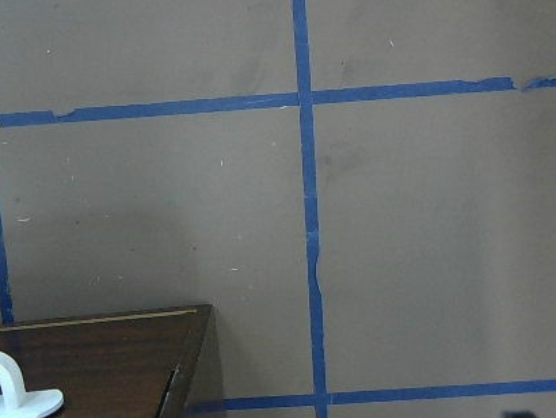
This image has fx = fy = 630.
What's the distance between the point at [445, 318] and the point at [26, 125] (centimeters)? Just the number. 35.7
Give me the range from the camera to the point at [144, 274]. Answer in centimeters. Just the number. 49.2
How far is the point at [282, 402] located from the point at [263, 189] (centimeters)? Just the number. 17.5
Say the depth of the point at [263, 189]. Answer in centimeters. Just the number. 48.3
